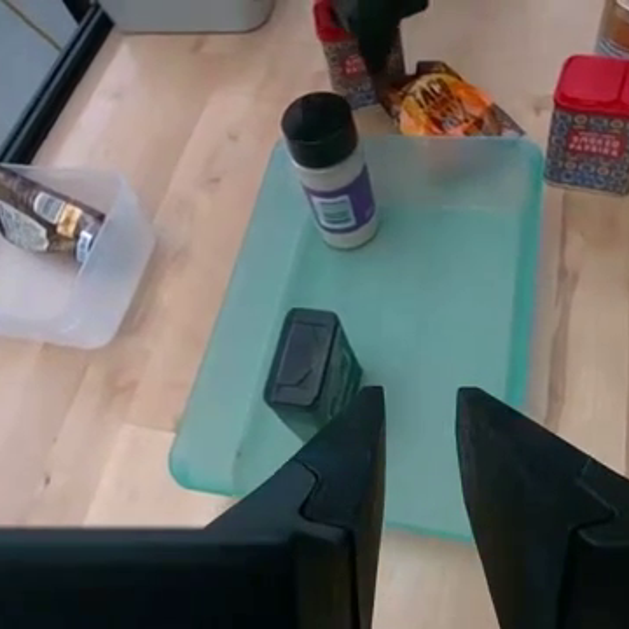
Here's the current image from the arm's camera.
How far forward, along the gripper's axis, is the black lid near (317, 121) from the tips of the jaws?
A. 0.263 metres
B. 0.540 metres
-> A.
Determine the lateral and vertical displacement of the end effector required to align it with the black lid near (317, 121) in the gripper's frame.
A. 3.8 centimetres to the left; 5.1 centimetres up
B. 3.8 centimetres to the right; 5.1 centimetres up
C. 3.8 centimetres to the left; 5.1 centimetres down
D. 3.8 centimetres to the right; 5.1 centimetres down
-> A.
